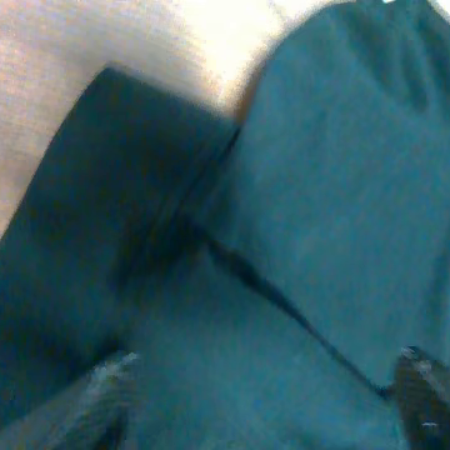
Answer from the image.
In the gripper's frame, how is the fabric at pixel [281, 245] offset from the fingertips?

Right: 0.3 inches, down: 1.8 inches, forward: 5.6 inches

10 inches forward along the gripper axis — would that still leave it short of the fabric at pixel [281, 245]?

No

